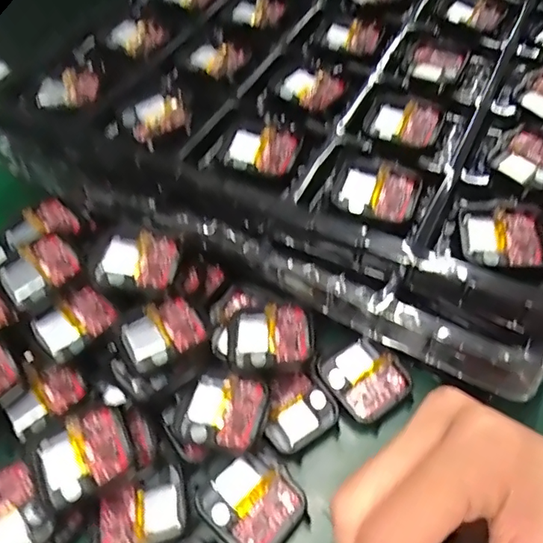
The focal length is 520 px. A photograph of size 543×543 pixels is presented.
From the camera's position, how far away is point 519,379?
0.23m

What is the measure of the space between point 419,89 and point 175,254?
0.571 ft

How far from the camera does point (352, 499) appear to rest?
0.18 metres

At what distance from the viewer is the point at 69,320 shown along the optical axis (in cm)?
26.6

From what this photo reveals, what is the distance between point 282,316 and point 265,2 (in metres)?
0.24

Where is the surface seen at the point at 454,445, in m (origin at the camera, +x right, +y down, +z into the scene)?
(0.061, 0.058, 0.166)

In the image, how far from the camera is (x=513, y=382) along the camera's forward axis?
23.3 centimetres

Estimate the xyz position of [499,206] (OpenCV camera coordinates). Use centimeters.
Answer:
(11.2, -3.2, 24.6)

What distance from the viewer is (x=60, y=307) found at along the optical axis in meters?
0.27

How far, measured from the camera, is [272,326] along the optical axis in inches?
10.27

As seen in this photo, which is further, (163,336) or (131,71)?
(131,71)

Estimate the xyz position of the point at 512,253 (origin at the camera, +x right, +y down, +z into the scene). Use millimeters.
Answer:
(113, -8, 234)

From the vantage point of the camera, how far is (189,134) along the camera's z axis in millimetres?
289

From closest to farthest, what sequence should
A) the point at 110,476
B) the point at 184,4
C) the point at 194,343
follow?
the point at 110,476 < the point at 194,343 < the point at 184,4

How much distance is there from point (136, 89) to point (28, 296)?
0.451 feet

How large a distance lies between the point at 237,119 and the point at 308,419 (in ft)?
0.55

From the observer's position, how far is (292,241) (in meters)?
0.25

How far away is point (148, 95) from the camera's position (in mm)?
310

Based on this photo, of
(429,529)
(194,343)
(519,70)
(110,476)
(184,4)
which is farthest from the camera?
(184,4)

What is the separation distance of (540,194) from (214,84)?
0.20 m

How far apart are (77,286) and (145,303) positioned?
0.131 feet

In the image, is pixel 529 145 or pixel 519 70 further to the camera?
pixel 519 70

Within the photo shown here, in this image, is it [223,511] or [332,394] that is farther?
[332,394]
